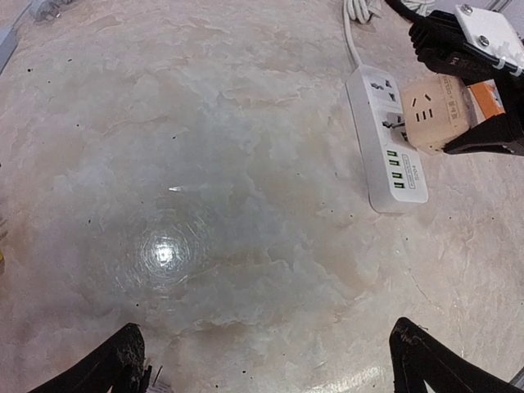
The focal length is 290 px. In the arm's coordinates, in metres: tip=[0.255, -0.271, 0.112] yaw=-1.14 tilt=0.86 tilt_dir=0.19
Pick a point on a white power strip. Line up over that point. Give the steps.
White power strip: at (397, 186)
Where the gripper would land: (225, 323)
Gap right in the image ≈ 0.140 m
Gap up in the image ≈ 0.104 m
Image right, in the arm's axes = (cos(yaw), sin(yaw)) = (cos(-1.14), sin(-1.14)) = (0.418, -0.909)
Image up, in the arm's axes = (-sin(yaw), cos(yaw)) = (0.909, 0.418)
Move = gap right * image right + gap up * image up = 0.140 * (0.418, -0.909) + 0.104 * (0.909, 0.418) = (0.153, -0.084) m
New position = tip + move = (0.255, -0.271) + (0.153, -0.084) = (0.408, -0.355) m
Distance to move = sqrt(0.153^2 + (-0.084)^2) = 0.175 m
Lined up before moving (within 0.02 m)? 0.175 >= 0.02, so no
